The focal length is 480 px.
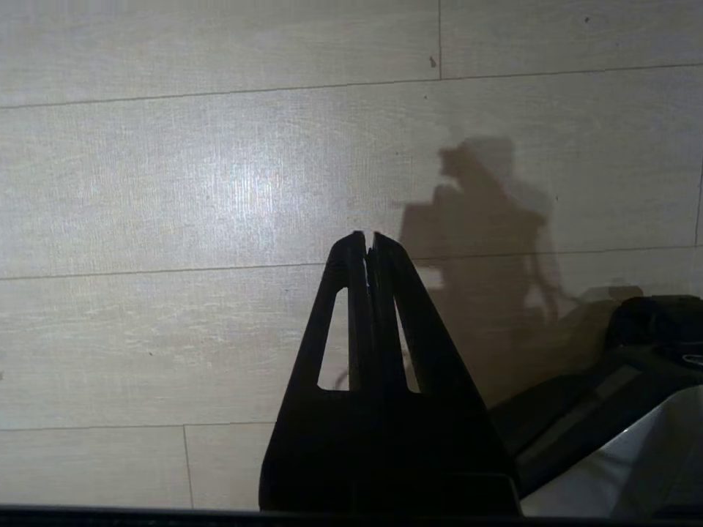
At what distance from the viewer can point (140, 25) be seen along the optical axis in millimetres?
504

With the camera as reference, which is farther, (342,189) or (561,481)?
(342,189)

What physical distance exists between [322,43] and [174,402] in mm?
454

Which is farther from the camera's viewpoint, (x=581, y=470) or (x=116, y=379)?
(x=116, y=379)

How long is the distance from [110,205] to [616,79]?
1.896 ft

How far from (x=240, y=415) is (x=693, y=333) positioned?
0.485m

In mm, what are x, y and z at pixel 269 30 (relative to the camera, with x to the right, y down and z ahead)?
(-89, -252, 508)

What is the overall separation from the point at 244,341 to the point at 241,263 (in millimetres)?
94

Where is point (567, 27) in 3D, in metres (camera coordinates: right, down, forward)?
(0.228, -0.250, 0.515)

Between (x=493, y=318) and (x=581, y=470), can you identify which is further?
(x=493, y=318)

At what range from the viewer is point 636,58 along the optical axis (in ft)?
1.713

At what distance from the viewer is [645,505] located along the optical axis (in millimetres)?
339

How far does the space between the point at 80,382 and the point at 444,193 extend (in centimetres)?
49.8

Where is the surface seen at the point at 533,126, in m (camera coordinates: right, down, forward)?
(0.199, -0.151, 0.532)

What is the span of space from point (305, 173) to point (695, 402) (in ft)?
1.313

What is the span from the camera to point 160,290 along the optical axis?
1.812 feet

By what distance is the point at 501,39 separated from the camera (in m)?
0.516

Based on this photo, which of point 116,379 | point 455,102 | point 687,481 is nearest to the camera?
point 687,481

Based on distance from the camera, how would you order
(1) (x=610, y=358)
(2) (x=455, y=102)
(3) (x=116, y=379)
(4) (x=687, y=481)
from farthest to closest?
(3) (x=116, y=379)
(2) (x=455, y=102)
(1) (x=610, y=358)
(4) (x=687, y=481)

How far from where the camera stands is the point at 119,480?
59.3 cm

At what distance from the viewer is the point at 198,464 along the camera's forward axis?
1.934 ft

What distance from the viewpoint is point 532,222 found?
55.0 centimetres

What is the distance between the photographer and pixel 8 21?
19.64 inches
